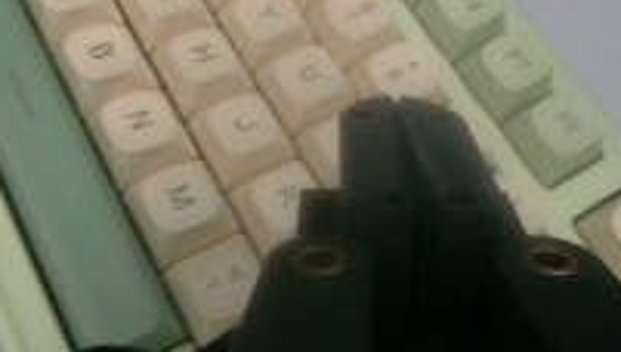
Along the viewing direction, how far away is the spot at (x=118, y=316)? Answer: Roughly 122 millimeters.
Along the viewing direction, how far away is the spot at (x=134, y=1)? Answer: Roughly 152 millimeters.
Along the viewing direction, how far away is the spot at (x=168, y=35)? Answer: Roughly 150 millimeters.
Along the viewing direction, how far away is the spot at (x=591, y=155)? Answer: Roughly 152 millimeters.
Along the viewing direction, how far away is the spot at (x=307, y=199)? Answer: Roughly 93 millimeters.
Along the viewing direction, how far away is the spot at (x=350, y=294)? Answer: Roughly 69 millimeters.
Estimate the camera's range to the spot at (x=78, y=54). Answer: Roughly 142 millimeters.
